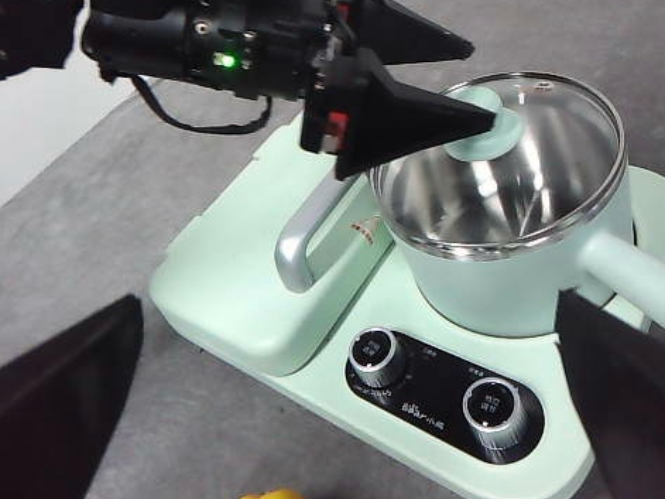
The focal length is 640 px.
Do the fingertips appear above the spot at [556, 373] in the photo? Yes
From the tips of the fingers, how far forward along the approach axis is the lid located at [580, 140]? Around 273 millimeters
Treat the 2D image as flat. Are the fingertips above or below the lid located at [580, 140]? Below
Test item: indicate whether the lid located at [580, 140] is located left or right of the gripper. Right
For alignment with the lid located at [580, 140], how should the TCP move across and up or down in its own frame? 145 millimeters right and 61 millimeters down
